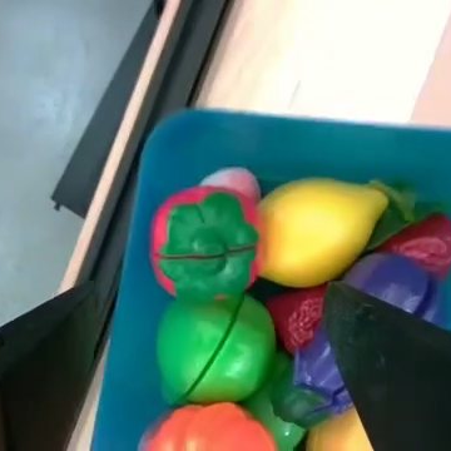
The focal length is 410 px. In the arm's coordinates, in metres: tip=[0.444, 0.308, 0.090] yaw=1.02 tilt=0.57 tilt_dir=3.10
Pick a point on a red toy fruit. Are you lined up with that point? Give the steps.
Red toy fruit: at (206, 223)
Where the gripper would land: (238, 297)
Offset right in the image ≈ -0.008 m
Offset up in the image ≈ 0.025 m
Image right, in the arm's axes = (cos(yaw), sin(yaw)) = (cos(1.02), sin(1.02)) = (0.523, 0.852)
Image up, in the arm's axes = (-sin(yaw), cos(yaw)) = (-0.852, 0.523)
Move = offset right · image right + offset up · image up = -0.008 · (0.523, 0.852) + 0.025 · (-0.852, 0.523) = (-0.025, 0.006) m
Target = tip + move = (0.444, 0.308) + (-0.025, 0.006) = (0.419, 0.314) m
Length of the move = √((-0.025)² + 0.006²) = 0.026 m
Lined up (within 0.02 m)? 0.026 ≥ 0.02, so no
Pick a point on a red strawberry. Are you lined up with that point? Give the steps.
Red strawberry: at (429, 242)
Where the gripper would land: (238, 297)
Offset right in the image ≈ 0.065 m
Offset up in the image ≈ 0.019 m
Image right, in the arm's axes = (cos(yaw), sin(yaw)) = (cos(1.02), sin(1.02)) = (0.523, 0.852)
Image up, in the arm's axes = (-sin(yaw), cos(yaw)) = (-0.852, 0.523)
Move = offset right · image right + offset up · image up = 0.065 · (0.523, 0.852) + 0.019 · (-0.852, 0.523) = (0.018, 0.065) m
Target = tip + move = (0.444, 0.308) + (0.018, 0.065) = (0.462, 0.373) m
Length of the move = √(0.018² + 0.065²) = 0.067 m
Lined up (within 0.02 m)? 0.067 ≥ 0.02, so no
